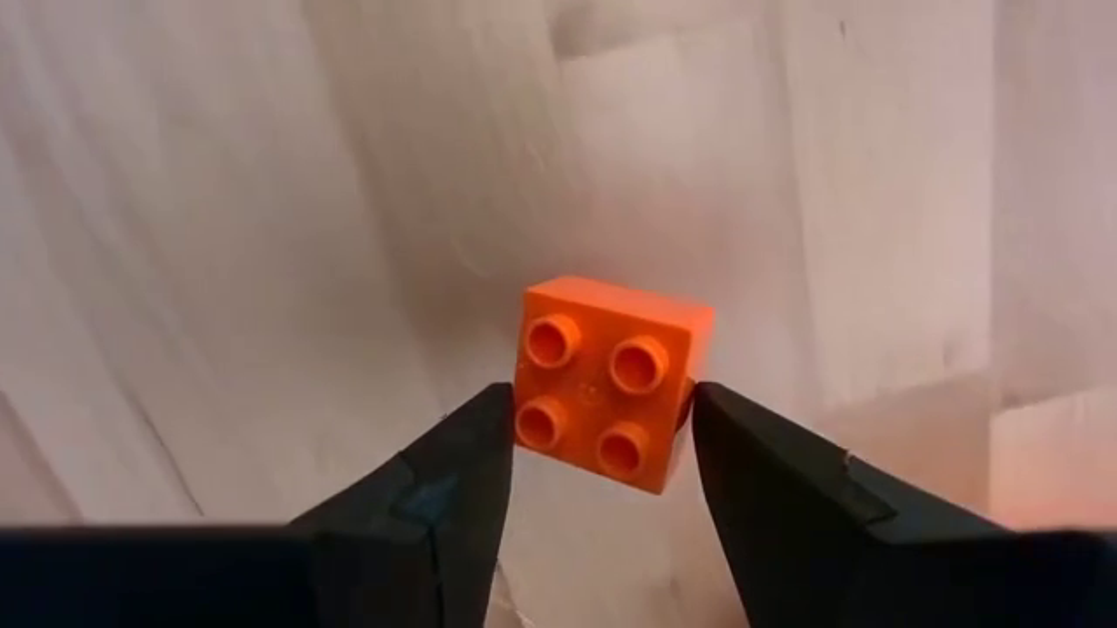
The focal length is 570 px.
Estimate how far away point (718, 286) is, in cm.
13.6
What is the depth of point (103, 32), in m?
0.109
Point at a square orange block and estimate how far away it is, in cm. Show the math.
Location: (608, 379)
Edge pixels: (517, 359), (688, 402)
Size in pixels = sqrt((688 - 517)^2 + (402 - 359)^2) = 176 px
True size ≈ 3.1 cm
Distance = focal length * true size / size in pixels = 570 * 3.1 / 176 = 10.0 cm
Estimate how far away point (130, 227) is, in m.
0.121
